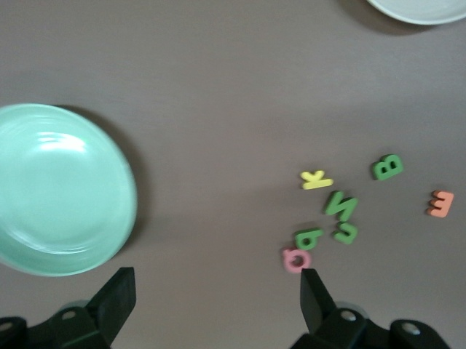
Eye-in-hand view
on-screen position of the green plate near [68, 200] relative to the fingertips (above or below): Above.
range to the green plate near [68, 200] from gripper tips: 10 in.
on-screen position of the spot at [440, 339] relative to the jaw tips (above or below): Below.
